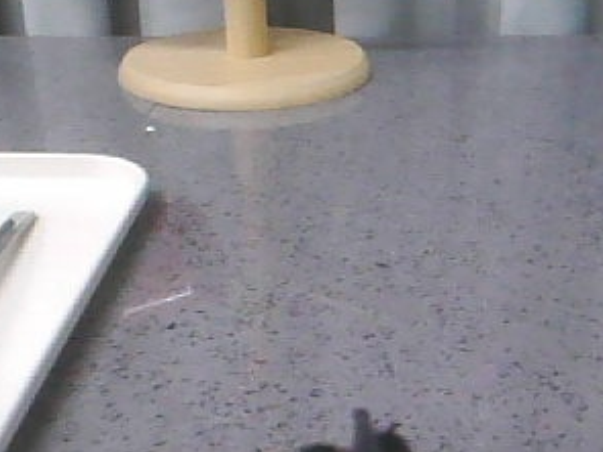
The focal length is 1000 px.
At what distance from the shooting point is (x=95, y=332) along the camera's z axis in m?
0.33

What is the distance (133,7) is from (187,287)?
0.42m

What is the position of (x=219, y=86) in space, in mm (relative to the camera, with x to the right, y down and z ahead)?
(-45, -76, 553)

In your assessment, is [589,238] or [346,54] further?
[346,54]

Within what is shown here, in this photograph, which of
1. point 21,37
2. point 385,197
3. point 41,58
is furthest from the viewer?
point 21,37

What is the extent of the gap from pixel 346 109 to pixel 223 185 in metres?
0.12

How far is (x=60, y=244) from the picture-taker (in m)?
0.39

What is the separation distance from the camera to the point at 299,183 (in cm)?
44.8

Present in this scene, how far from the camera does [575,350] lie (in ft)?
1.02

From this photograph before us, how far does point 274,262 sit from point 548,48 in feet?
1.18

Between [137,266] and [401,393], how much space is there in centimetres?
12.6

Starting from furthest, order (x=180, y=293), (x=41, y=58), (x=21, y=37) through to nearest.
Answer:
(x=21, y=37) → (x=41, y=58) → (x=180, y=293)

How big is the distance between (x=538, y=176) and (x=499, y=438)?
201 millimetres

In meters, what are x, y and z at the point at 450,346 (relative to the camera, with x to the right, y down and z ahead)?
(0.047, 0.038, 0.314)

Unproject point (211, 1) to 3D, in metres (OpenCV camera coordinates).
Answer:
(-0.062, -0.156, 0.703)

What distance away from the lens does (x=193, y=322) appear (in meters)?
0.33

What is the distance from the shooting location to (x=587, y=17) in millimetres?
695

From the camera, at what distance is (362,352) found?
31.2cm

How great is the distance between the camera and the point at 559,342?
0.32 meters

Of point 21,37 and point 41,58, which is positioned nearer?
point 41,58

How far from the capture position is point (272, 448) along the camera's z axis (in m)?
0.27

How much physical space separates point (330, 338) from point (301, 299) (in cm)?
2.9

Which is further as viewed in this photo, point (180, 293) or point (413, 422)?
point (180, 293)
